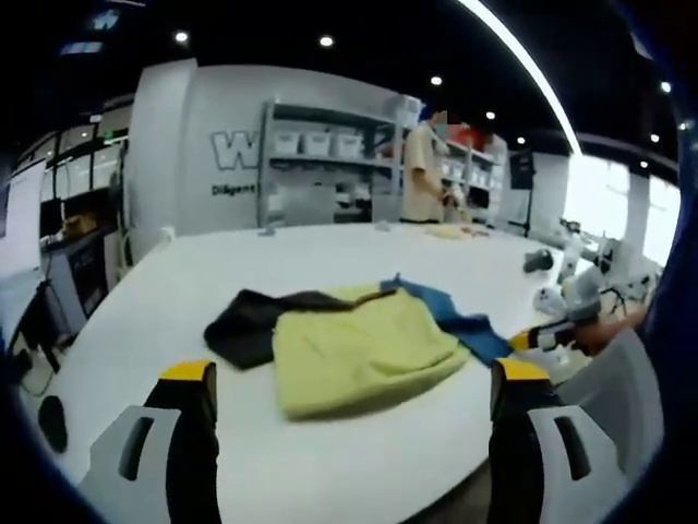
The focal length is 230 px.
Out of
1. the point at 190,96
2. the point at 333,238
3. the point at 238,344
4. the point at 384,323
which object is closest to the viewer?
the point at 238,344

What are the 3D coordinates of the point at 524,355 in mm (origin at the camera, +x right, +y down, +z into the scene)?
(300, 164, 303)

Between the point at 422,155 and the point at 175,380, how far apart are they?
1619 millimetres

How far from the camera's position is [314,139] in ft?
6.955

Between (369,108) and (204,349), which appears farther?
(369,108)

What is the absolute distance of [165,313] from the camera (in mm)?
345

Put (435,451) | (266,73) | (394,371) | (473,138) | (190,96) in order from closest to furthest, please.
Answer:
(435,451), (394,371), (190,96), (266,73), (473,138)

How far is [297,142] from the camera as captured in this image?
2058mm

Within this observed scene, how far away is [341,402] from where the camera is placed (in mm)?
223

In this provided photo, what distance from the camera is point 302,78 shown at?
7.444 ft

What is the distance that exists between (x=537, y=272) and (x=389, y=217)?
191.5 centimetres

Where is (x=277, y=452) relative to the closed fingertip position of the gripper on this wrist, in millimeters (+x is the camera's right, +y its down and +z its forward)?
(-73, 138, 39)

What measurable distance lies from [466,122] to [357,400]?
16.884 ft

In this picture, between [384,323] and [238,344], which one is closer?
[238,344]

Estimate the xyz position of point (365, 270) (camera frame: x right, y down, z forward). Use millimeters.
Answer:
(34, 23, 661)

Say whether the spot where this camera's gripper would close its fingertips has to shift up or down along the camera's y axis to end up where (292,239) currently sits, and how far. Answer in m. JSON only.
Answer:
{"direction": "up", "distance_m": 0.144}

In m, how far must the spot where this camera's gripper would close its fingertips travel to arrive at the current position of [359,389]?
0.146

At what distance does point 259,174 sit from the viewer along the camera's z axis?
2467mm

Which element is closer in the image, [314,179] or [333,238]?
[333,238]

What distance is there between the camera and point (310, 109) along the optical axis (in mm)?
2060

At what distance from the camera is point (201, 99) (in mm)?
1774

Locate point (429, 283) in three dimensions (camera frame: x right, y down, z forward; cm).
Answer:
(20.1, 5.7, 59.7)

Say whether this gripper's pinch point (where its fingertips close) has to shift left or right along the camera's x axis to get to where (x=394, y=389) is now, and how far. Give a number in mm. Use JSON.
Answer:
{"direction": "right", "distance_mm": 51}

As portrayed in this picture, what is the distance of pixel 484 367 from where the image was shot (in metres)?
0.291

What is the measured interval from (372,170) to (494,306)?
9.995 feet

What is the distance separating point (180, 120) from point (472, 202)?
3.271 meters

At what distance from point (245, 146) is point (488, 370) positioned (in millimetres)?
2909
